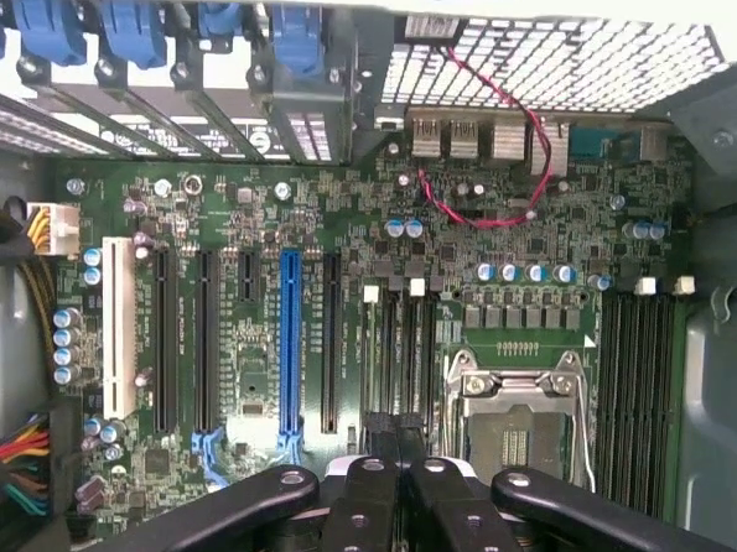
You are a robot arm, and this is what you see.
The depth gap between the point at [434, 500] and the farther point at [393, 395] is 15.5 centimetres.
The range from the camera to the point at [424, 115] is 21.5 centimetres.
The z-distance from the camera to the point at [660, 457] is 25.5 centimetres.
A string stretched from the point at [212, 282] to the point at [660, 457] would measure 24.9 centimetres.
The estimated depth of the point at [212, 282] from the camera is 23.5 centimetres.
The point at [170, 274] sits 23.5 centimetres from the camera.
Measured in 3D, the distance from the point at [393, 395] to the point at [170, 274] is 12.5 centimetres.
